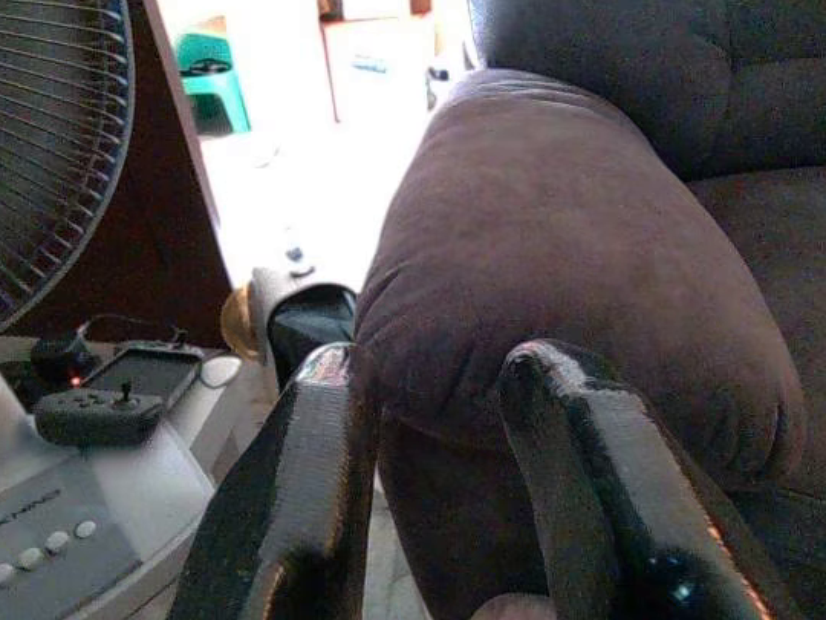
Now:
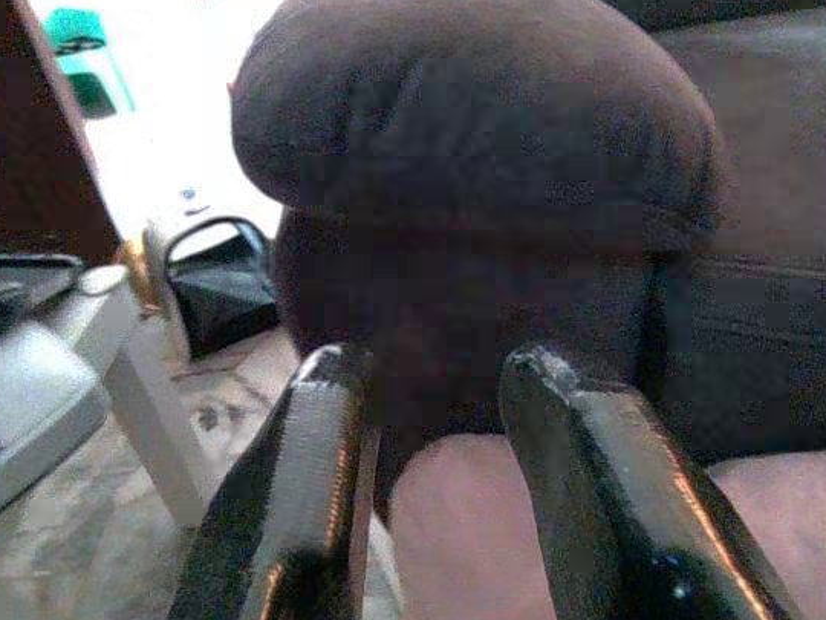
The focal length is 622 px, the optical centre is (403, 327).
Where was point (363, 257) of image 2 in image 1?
[458, 460]
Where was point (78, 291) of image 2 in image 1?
[200, 381]
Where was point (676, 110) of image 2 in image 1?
[755, 393]
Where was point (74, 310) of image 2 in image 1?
[195, 402]
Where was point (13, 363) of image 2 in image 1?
[152, 474]
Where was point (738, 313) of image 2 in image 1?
[801, 542]
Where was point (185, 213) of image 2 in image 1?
[291, 274]
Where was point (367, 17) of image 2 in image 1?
[485, 288]
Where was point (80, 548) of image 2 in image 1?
hidden
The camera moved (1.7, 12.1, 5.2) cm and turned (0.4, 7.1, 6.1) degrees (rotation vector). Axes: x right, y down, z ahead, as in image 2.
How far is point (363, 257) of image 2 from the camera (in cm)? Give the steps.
In image 1: (458, 460)
Lens distortion: small
Without the rotation = (458, 460) rotated by (-0.4, -7.1, -6.1) degrees = (395, 461)
Parallax in y = 461 - 257 = 204 px
Pixels from centre = 461 - 327 = 134 px
Depth = (focal length * move down - pixels from centre * move ahead) / parallax = (622 * 12.1 - 134 * 5.2) / 204 = (7526.2 - 696.8) / 204 = 6829.4 / 204 = 33.5 cm
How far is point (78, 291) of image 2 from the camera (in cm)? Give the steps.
In image 1: (200, 381)
Lens distortion: small
Without the rotation = (200, 381) rotated by (-0.4, -7.1, -6.1) degrees = (118, 415)
Parallax in y = 415 - 291 = 124 px
Pixels from centre = 415 - 327 = 88 px
Depth = (focal length * move down - pixels from centre * move ahead) / parallax = (622 * 12.1 - 88 * 5.2) / 124 = (7526.2 - 457.6) / 124 = 7068.6 / 124 = 57.0 cm
